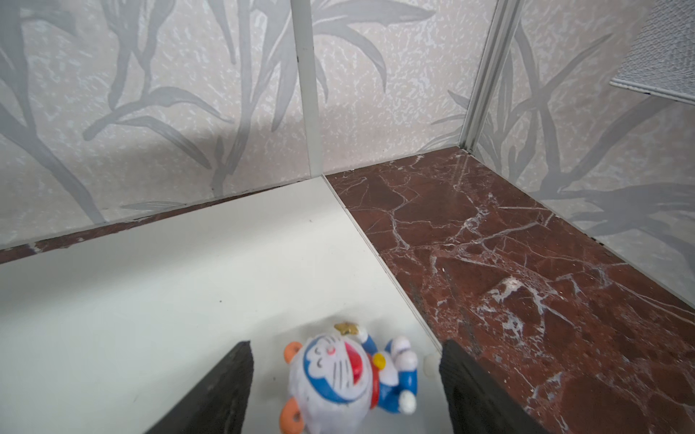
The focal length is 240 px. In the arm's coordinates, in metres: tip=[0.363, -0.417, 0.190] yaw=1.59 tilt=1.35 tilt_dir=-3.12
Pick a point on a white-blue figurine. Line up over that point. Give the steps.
White-blue figurine: at (338, 375)
Where the gripper would land: (344, 356)
Error right in the image ≈ -0.002 m
Error up in the image ≈ -0.010 m
Image right, in the arm's axes = (cos(yaw), sin(yaw)) = (cos(1.59), sin(1.59)) = (-0.019, 1.000)
Image up, in the arm's axes = (-sin(yaw), cos(yaw)) = (-1.000, -0.019)
Move = error right × image right + error up × image up = -0.002 × (-0.019, 1.000) + (-0.010) × (-1.000, -0.019) = (0.010, -0.002) m
New position = tip + move = (0.363, -0.417) + (0.010, -0.002) = (0.373, -0.419) m
Length of the move = √(0.010² + (-0.002)²) = 0.010 m
Lined up to begin with (within 0.02 m)? 0.010 < 0.02, so yes
